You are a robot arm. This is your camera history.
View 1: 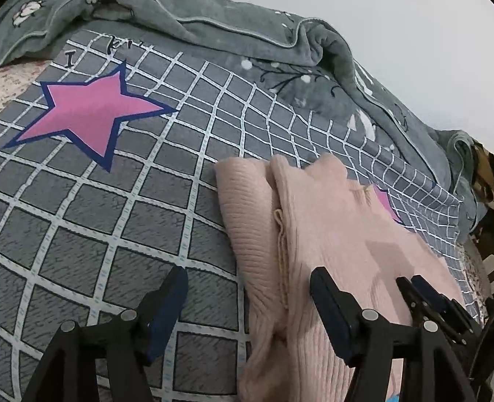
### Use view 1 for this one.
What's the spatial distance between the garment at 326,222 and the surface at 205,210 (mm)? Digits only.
101

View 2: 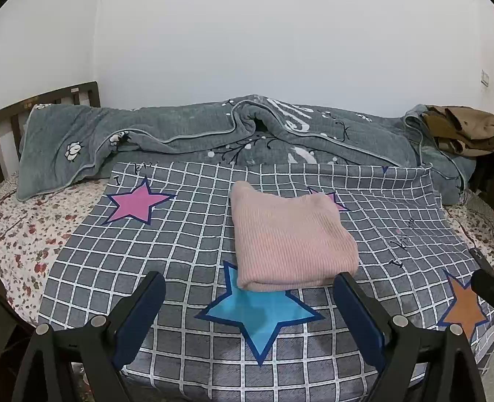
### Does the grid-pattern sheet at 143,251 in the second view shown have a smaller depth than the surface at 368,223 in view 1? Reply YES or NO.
NO

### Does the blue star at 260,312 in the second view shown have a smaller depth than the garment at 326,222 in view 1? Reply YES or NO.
NO

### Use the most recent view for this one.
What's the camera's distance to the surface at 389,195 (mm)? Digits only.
610

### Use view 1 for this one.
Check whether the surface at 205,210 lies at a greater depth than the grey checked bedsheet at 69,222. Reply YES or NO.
YES

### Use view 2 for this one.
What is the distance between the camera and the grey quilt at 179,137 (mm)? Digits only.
634

